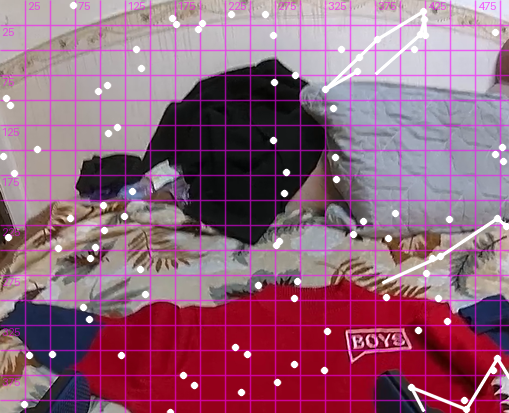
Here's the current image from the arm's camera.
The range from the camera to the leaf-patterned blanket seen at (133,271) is 0.553 metres.
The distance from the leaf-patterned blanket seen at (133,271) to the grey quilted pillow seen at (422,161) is 0.595 metres.
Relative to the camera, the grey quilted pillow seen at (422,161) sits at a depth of 0.622 metres.
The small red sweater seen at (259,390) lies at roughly 0.318 metres from the camera.
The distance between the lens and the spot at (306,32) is 0.901 metres.
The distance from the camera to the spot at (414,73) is 0.924 metres.
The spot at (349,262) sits 0.553 metres from the camera.
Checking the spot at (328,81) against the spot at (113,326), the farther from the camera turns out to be the spot at (328,81).
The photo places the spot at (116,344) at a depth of 0.375 metres.
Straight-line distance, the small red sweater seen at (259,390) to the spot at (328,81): 0.889 metres.
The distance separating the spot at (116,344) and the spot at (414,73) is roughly 1.068 metres.
